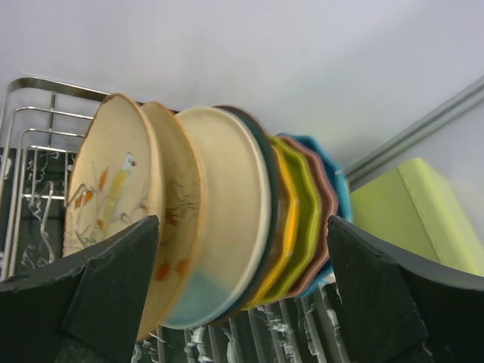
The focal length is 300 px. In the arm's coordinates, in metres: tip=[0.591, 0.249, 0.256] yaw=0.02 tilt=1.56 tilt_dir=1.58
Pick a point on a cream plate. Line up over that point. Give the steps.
Cream plate: pixel (237, 179)
Spot straight below the gripper: (190, 271)
Gap right in the picture ≈ 0.024 m
Gap up in the picture ≈ 0.075 m
Picture right, in the arm's axes = (cos(yaw), sin(yaw)) = (cos(0.02), sin(0.02)) = (1.000, 0.020)
Picture up, in the arm's axes = (-sin(yaw), cos(yaw)) = (-0.020, 1.000)
Move = gap right × picture right + gap up × picture up = 0.024 × (1.000, 0.020) + 0.075 × (-0.020, 1.000) = (0.022, 0.075) m
New position = tip + move = (0.591, 0.249) + (0.022, 0.075) = (0.613, 0.324) m
Length of the move = √(0.022² + 0.075²) = 0.078 m
Lined up to begin with (within 0.02 m)? 0.078 ≥ 0.02, so no
